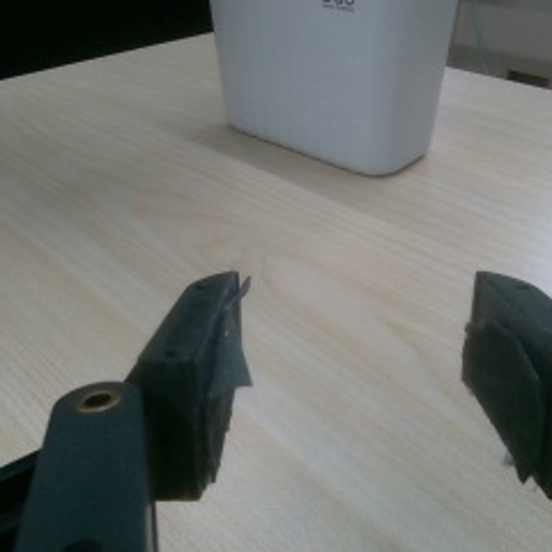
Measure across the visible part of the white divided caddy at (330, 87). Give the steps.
Actual size: about 13.9 cm
Opposite edges: (224, 87), (438, 87)
Size in pixels = 438 - 224 = 214 px
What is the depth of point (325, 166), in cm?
31.0
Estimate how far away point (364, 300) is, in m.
0.21
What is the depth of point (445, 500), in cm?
14.5
